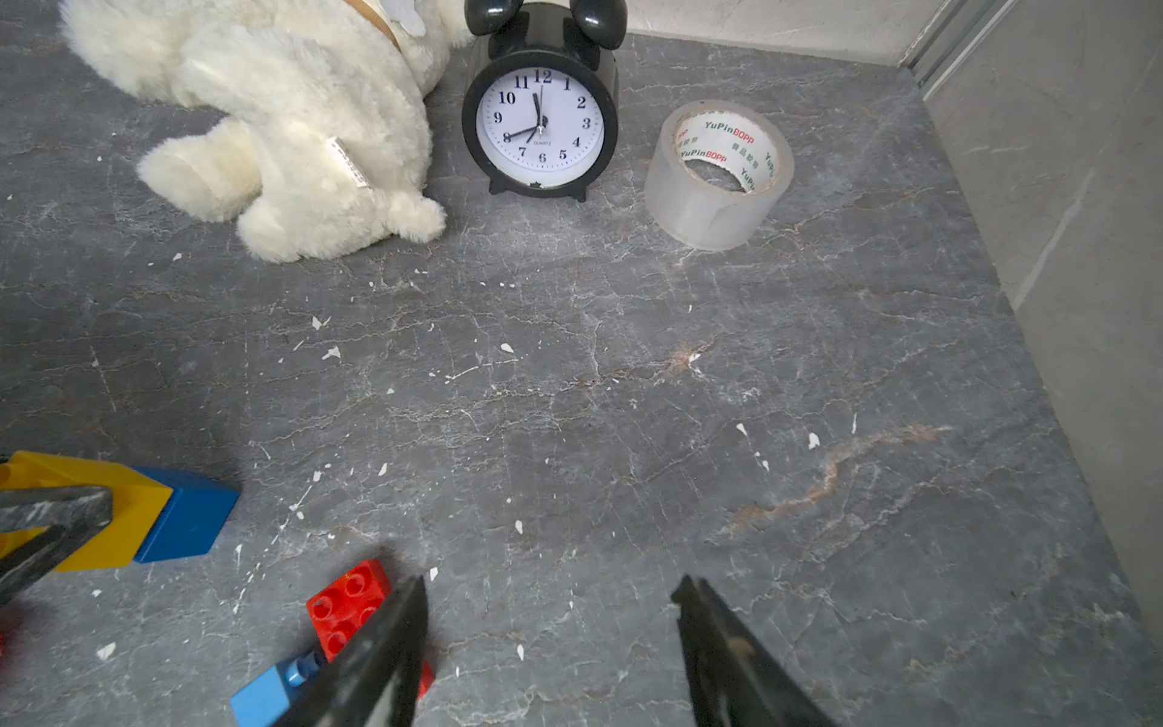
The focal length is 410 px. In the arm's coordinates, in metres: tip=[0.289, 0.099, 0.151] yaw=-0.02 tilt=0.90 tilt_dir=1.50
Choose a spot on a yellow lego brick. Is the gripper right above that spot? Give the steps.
Yellow lego brick: at (111, 554)
Spot straight below the gripper: (543, 580)
Gap right in the picture ≈ -0.175 m
Gap up in the picture ≈ 0.008 m
Picture right, in the arm's axes = (cos(yaw), sin(yaw)) = (cos(-0.02), sin(-0.02)) = (1.000, -0.020)
Picture up, in the arm's axes = (-sin(yaw), cos(yaw)) = (0.020, 1.000)
Move = gap right · picture right + gap up · picture up = -0.175 · (1.000, -0.020) + 0.008 · (0.020, 1.000) = (-0.175, 0.011) m
New position = tip + move = (0.289, 0.099) + (-0.175, 0.011) = (0.114, 0.110) m
Length of the move = √((-0.175)² + 0.011²) = 0.175 m
Lined up (within 0.02 m)? 0.175 ≥ 0.02, so no
